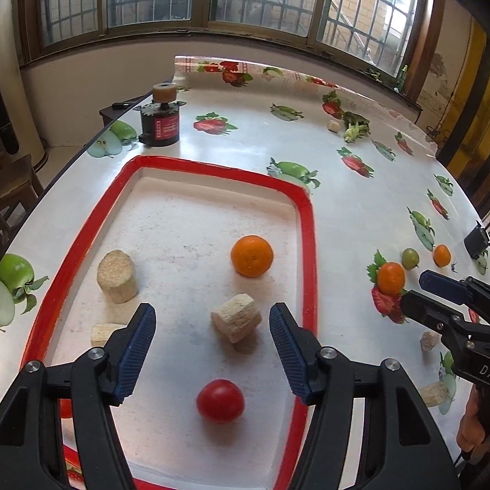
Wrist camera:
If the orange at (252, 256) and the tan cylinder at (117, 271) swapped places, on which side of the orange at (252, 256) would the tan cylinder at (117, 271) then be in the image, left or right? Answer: right
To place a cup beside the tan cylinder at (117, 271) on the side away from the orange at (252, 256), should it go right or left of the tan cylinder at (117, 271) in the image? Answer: left
